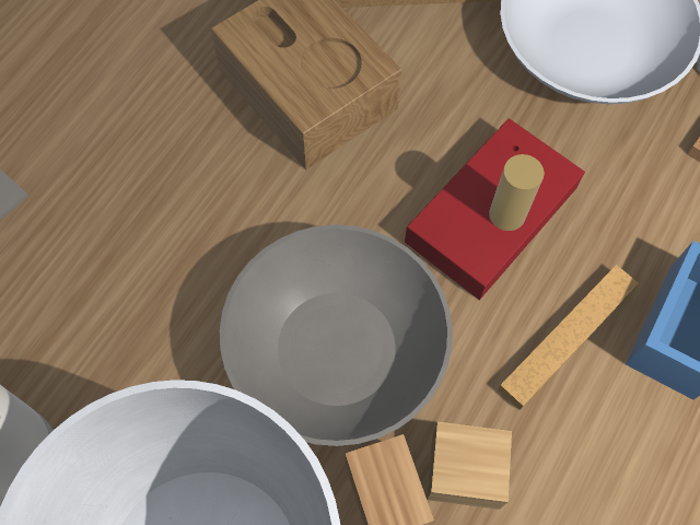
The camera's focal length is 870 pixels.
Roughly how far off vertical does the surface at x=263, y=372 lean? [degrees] 46 degrees
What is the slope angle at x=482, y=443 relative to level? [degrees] 0 degrees
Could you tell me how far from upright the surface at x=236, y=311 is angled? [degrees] 27 degrees
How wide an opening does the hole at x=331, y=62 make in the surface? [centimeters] 4.1 cm
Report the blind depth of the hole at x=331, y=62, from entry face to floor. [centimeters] 0.4 cm
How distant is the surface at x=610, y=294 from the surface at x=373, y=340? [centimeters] 15.4 cm
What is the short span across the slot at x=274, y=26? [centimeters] 1.7 cm
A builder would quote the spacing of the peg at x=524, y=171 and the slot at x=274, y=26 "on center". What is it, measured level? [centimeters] 20.1 cm
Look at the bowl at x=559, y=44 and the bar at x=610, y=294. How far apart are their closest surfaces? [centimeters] 11.2 cm
